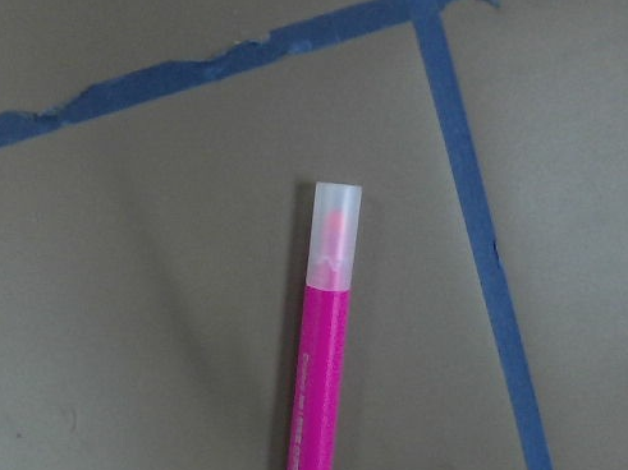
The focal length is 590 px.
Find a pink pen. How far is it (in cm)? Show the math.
Pixel: (335, 213)
Opposite edges: (296, 365), (341, 369)
Span in the image = sqrt((341 - 296)^2 + (369 - 365)^2) = 45 px
Actual span ≈ 1.5 cm
Depth = focal length * actual span / span in the image = 590 * 1.5 / 45 = 19.7 cm
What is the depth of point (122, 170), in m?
0.193
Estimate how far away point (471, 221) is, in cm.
21.1
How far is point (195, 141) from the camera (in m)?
0.194
